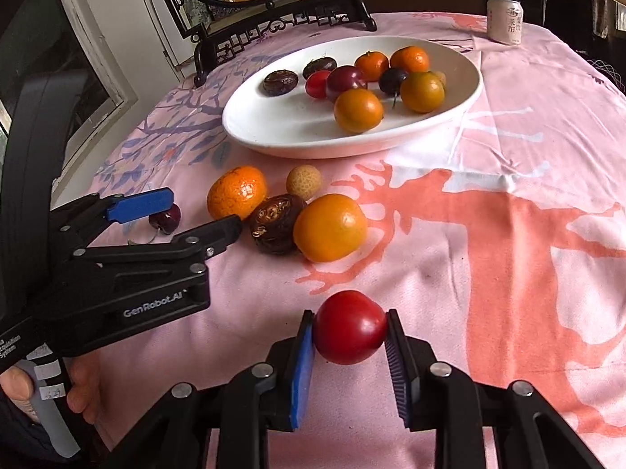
**Question:** The white plate or the tangerine seen at column 237, row 191: which one is nearer the camera?
**Answer:** the tangerine

**Question:** Does the red tomato seen at column 349, row 323 measure less than 1 cm from side to side? Write 1 for yes and 0 for no.
**Answer:** 0

**Question:** What's the distance to the red tomato seen at column 349, row 323 from the camera position?
**Answer:** about 10.3 cm

